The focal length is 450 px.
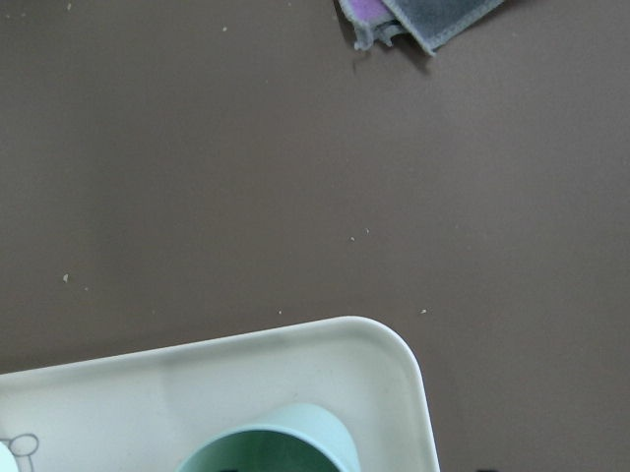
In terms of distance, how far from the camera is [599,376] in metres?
0.222

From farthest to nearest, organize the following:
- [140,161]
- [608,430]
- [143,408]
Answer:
[140,161] > [143,408] > [608,430]

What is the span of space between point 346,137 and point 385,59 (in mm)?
50

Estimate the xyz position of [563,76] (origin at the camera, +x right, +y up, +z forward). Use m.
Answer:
(0.133, 0.085, 0.244)

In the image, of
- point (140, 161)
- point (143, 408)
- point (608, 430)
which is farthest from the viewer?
point (140, 161)

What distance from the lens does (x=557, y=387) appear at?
0.736 feet

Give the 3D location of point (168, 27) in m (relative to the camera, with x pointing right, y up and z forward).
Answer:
(-0.092, 0.129, 0.283)

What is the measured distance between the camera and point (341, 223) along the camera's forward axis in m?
0.251

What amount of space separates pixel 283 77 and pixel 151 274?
5.45 inches

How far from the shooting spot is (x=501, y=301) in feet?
0.766

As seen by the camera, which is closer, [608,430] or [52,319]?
[608,430]

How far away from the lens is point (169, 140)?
27.3 cm

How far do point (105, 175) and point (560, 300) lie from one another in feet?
0.866

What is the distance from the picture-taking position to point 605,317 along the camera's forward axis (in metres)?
0.225

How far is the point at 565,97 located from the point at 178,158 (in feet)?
0.716

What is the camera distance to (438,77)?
25.3cm

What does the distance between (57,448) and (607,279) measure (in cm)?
31.0

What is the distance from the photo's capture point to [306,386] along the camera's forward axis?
0.241 meters

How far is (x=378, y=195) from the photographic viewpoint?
0.820ft

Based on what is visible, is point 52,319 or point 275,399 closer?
point 275,399

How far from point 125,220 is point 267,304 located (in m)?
0.100

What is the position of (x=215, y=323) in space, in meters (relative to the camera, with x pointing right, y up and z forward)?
(-0.056, -0.049, 0.254)

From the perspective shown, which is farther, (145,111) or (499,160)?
(145,111)
